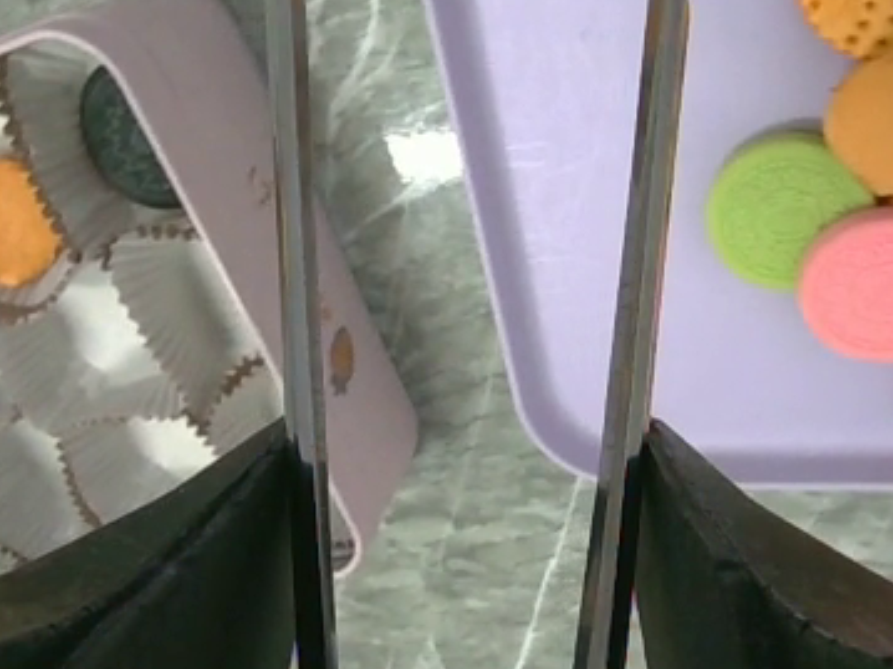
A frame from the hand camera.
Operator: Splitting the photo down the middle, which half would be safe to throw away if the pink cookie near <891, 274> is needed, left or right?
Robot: Left.
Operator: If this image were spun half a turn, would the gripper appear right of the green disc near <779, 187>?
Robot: Yes.
